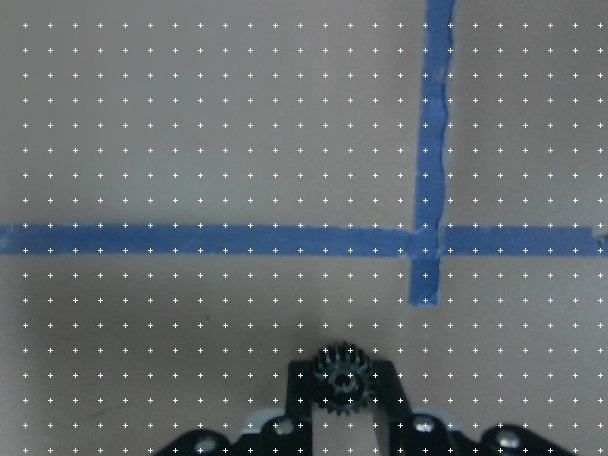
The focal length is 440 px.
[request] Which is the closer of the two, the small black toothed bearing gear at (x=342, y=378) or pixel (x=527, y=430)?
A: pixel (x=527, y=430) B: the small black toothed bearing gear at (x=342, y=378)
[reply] A
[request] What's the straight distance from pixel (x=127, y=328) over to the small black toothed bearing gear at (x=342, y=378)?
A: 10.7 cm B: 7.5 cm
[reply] B
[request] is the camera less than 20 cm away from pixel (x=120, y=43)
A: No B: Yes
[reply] B
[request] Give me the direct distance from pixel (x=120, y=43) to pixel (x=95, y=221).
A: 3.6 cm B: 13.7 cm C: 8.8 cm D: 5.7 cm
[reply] D
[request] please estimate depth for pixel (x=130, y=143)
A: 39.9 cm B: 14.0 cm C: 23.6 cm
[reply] B
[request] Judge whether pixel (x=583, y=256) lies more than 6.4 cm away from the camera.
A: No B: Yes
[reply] B
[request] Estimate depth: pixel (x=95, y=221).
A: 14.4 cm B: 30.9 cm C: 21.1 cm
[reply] A
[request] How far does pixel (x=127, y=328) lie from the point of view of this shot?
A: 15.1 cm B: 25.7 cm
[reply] A
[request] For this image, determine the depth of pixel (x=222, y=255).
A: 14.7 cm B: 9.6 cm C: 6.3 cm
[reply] A
